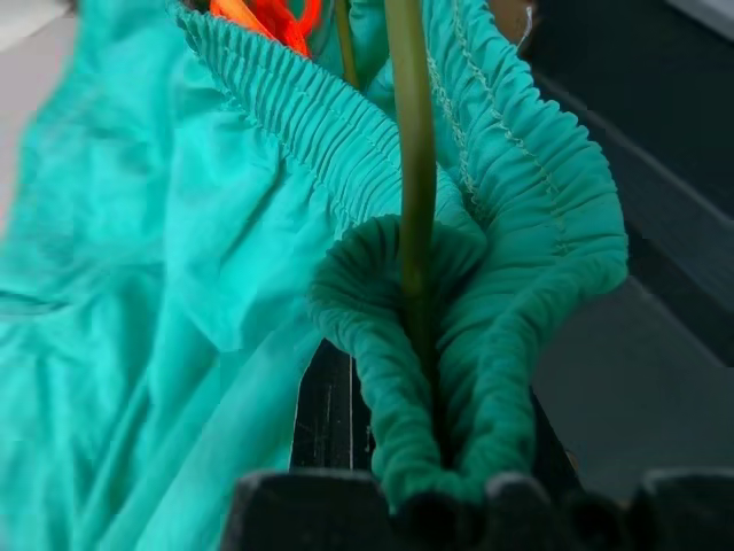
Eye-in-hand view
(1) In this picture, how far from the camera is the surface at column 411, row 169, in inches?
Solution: 2.6in
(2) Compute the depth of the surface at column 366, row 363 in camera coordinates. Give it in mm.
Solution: 71mm
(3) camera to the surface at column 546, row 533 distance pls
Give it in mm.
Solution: 52mm
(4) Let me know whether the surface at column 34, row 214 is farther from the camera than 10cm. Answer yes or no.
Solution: yes
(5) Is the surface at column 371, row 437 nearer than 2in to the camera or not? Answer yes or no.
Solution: no
